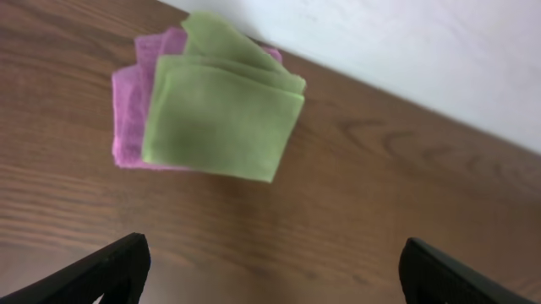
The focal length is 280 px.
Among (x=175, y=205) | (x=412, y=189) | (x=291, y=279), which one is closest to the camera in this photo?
(x=175, y=205)

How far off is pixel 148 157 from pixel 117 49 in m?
0.208

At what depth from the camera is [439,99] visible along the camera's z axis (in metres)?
0.587

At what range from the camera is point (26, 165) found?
0.299 meters

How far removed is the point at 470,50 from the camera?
0.457 meters

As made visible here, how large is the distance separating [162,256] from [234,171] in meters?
0.143

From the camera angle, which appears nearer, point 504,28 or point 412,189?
point 504,28

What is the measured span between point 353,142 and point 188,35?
32.0cm

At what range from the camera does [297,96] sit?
319 mm

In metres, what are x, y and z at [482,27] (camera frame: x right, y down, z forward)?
(0.319, -0.190, 0.413)

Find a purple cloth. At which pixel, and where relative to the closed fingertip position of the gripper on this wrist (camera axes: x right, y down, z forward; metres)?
(127, 122), offset (-0.159, -0.066, 0.206)

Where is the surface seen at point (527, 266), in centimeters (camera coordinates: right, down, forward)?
(55.2, 24.7, 58.9)

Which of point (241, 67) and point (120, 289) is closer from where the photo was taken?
point (120, 289)

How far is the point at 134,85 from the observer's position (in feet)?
1.018

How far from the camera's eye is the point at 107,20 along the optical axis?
0.366 meters

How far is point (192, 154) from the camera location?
266mm

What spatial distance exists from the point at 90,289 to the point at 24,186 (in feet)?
1.048

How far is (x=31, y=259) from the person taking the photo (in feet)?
0.929
